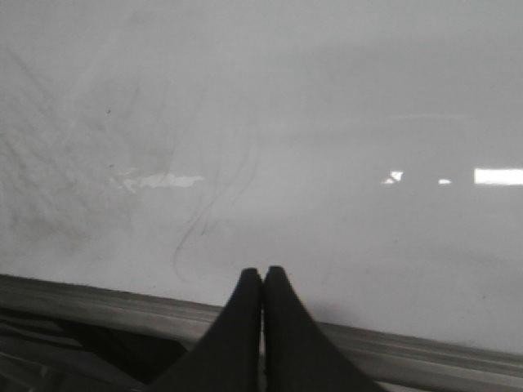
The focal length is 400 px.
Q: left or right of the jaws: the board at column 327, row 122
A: Right
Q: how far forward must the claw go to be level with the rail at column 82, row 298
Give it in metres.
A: Roughly 0.097 metres
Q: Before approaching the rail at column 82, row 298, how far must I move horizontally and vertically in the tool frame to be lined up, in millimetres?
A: 103 millimetres to the left, 70 millimetres down
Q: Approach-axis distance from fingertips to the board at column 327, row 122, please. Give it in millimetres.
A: Roughly 71 millimetres
